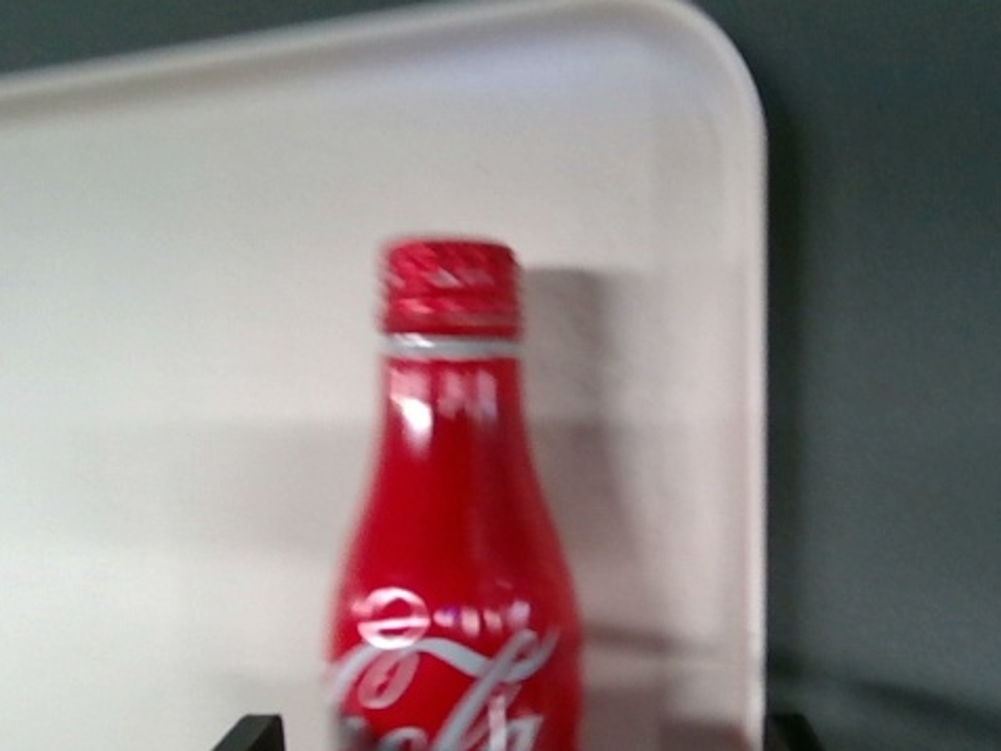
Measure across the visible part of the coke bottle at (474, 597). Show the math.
Actual size ≈ 4.5 cm
Endpoints: (337, 597), (573, 597)
Size in pixels = 573 - 337 = 236 px
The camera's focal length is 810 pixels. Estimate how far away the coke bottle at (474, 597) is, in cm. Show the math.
Depth = focal length · actual size / size in pixels = 810 · 4.5 / 236 = 15.4 cm
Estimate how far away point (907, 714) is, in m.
0.178
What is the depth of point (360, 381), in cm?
20.5
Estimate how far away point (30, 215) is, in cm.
22.8
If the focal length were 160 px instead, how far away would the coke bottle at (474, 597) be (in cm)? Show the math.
Depth = focal length · actual size / size in pixels = 160 · 4.5 / 236 = 3.1 cm
